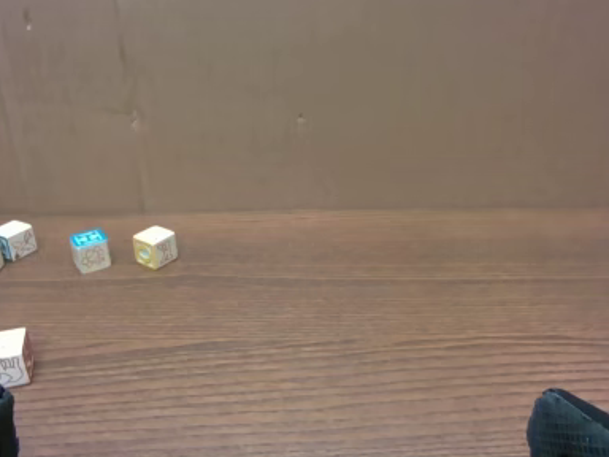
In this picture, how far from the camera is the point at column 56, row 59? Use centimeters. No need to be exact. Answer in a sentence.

Looking through the camera, the point at column 56, row 59 is about 55cm away.

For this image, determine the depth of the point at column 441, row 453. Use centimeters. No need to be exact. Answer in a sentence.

The photo places the point at column 441, row 453 at a depth of 31cm.

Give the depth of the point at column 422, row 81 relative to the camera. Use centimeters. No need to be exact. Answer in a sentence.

The camera is separated from the point at column 422, row 81 by 57cm.

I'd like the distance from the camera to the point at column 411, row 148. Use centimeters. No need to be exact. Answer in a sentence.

From the viewpoint of this photo, the point at column 411, row 148 is 61cm away.

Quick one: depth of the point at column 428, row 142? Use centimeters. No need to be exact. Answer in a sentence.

Along the camera's viewing axis, the point at column 428, row 142 is 61cm out.

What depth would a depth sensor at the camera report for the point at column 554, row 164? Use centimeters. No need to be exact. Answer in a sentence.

Relative to the camera, the point at column 554, row 164 sits at a depth of 62cm.

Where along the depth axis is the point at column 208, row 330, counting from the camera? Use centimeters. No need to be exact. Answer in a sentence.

The z-distance from the camera to the point at column 208, row 330 is 42cm.

